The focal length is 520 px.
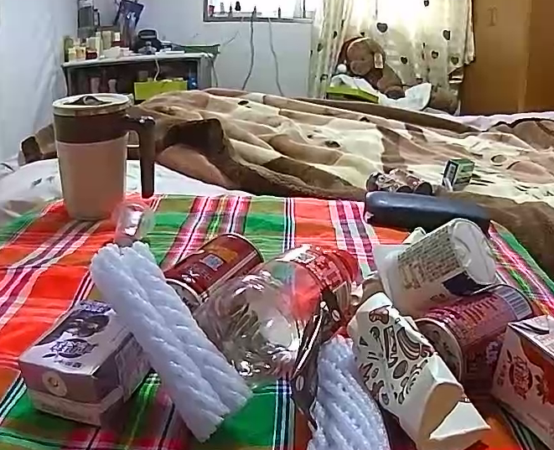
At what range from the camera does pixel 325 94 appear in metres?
2.730

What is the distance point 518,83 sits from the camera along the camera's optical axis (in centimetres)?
213.5

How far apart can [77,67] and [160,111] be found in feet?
5.032

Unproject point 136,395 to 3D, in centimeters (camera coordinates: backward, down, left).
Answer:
(-26.9, 9.4, 7.9)

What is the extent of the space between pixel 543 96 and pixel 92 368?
7.748ft

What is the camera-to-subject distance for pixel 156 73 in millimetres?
2556

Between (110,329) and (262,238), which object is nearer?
(110,329)

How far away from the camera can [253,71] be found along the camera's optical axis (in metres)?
2.860

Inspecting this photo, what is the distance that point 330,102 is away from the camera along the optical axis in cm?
198.6

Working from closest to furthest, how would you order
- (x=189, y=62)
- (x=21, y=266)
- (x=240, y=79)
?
1. (x=21, y=266)
2. (x=189, y=62)
3. (x=240, y=79)

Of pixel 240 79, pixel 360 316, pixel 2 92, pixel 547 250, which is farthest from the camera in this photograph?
pixel 240 79

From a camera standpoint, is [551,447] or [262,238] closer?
[551,447]

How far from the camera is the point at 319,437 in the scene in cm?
22.3

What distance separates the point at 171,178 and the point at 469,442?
2.598 ft

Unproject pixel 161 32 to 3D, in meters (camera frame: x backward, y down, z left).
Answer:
(-2.746, -1.117, 0.624)

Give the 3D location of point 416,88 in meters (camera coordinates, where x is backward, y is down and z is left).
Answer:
(-2.674, -0.761, -0.753)

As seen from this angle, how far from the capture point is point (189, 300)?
0.308 m

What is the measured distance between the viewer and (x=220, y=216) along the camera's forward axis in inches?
22.04

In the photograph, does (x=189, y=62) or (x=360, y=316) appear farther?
(x=189, y=62)

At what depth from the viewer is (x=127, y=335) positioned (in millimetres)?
265

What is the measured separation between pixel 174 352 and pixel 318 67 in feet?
8.914

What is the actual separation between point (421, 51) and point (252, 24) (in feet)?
3.108

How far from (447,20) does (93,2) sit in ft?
6.372
